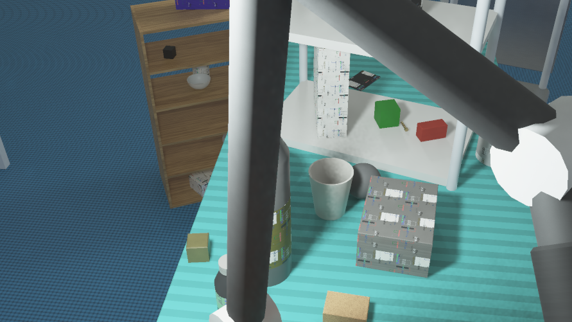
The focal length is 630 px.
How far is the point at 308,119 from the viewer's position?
1.355 m

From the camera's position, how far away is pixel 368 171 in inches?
44.48

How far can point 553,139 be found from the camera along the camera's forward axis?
44.1cm

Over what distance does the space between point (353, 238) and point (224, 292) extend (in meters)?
0.293

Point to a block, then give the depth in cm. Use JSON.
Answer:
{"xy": [431, 130], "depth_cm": 126.7}

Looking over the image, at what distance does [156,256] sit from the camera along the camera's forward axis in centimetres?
237.7

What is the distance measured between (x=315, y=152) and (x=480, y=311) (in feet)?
1.555

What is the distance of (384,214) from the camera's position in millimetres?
1021

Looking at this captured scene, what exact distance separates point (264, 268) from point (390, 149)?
62.0 cm

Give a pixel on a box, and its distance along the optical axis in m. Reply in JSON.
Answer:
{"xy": [345, 308], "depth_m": 0.937}

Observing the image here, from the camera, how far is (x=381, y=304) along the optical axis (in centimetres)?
96.7

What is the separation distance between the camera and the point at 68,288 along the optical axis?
2.255 meters

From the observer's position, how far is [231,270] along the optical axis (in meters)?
0.708

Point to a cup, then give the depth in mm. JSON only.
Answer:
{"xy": [327, 194], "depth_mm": 1077}

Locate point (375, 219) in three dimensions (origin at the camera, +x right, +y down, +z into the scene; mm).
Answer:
(144, 94, 1011)

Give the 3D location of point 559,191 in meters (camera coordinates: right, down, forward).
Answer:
(0.195, 0.021, 0.448)

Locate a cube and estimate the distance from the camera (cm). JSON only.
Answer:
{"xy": [198, 247], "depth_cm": 102.6}

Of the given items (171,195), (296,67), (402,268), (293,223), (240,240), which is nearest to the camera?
(240,240)

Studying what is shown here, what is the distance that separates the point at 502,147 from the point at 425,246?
52.2cm

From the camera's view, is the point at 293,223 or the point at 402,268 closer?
the point at 402,268

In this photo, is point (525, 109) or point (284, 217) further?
point (284, 217)
